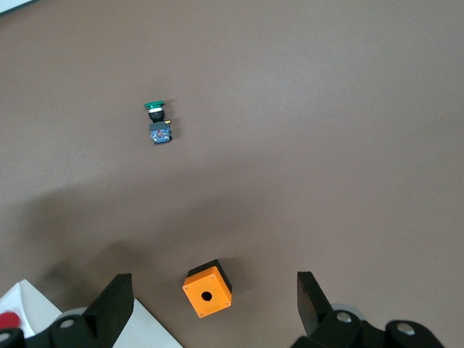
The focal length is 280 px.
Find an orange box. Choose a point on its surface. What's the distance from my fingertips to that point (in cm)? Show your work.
Where the fingertips would meet: pixel (215, 277), depth ~ 16.4 cm
Orange box: pixel (206, 286), depth ~ 55.4 cm
Forward = object depth - fingertip depth = 55.4 - 16.4 = 39.0 cm
Right of the fingertips ~ -4.2 cm
Down from the fingertips ~ 16.1 cm
Straight-line distance = sqrt(forward**2 + right**2 + down**2) = sqrt(39.0**2 + (-4.2)**2 + 16.1**2) = 42.4 cm
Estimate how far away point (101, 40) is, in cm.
53.3
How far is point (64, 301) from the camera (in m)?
0.644
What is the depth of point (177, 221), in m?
0.596
